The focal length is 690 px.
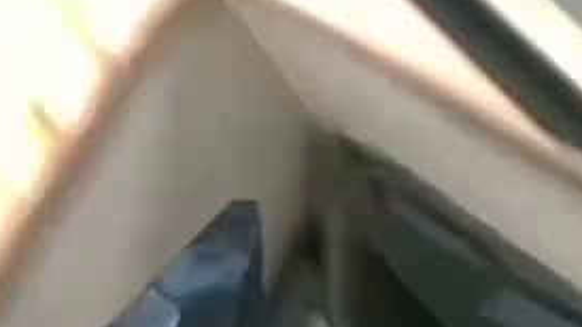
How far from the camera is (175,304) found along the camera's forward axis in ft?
0.234

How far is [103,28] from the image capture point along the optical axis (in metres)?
0.388

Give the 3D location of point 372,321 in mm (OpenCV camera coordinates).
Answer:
(11, 21, 94)

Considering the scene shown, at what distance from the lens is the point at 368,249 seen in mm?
93

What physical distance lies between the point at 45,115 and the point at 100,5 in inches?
2.84

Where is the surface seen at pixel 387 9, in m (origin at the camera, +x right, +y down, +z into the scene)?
(0.048, -0.078, 0.349)

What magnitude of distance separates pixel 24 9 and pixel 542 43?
292 mm

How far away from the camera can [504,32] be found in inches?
12.86

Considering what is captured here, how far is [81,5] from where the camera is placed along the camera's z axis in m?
0.397

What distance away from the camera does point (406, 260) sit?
87 millimetres

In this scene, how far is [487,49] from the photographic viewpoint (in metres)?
0.331

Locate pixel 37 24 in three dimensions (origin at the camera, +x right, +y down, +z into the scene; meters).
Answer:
(-0.154, -0.084, 0.401)

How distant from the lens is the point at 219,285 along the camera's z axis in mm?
76

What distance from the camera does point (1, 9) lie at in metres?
0.411
